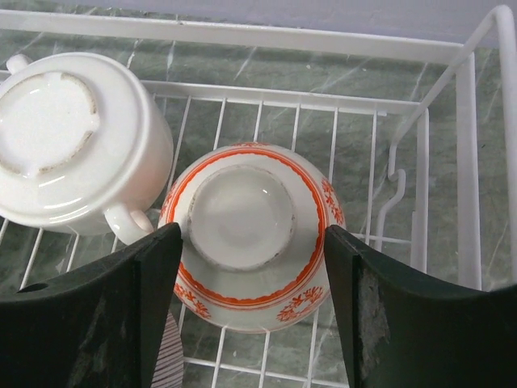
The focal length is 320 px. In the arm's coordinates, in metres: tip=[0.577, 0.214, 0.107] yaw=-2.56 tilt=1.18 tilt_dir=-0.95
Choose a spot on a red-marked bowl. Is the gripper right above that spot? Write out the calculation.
Red-marked bowl: at (242, 214)
Going straight down, the gripper lands at: (257, 227)
Offset right in the image ≈ -0.006 m
Offset up in the image ≈ 0.004 m
Image right, in the arm's axes = (cos(yaw), sin(yaw)) = (cos(-2.56), sin(-2.56)) = (-0.836, -0.549)
Image up, in the arm's axes = (-sin(yaw), cos(yaw)) = (0.549, -0.836)
Move = offset right · image right + offset up · image up = -0.006 · (-0.836, -0.549) + 0.004 · (0.549, -0.836) = (0.007, 0.000) m
Target = tip + move = (0.577, 0.214) + (0.007, 0.000) = (0.584, 0.214) m
Distance to move = √(0.007² + 0.000²) = 0.007 m
Lined up (within 0.02 m)? 0.007 < 0.02, so yes
